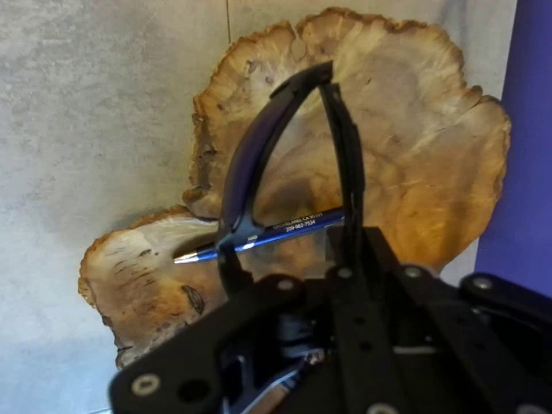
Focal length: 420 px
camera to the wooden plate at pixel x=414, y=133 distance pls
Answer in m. 0.303
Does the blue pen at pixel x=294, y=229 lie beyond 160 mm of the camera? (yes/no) Yes.
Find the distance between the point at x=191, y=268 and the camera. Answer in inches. 11.1
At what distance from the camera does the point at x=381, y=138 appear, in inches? 11.9
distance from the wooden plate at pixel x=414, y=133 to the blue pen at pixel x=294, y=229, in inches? 4.4
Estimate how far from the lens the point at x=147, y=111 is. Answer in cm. 26.6
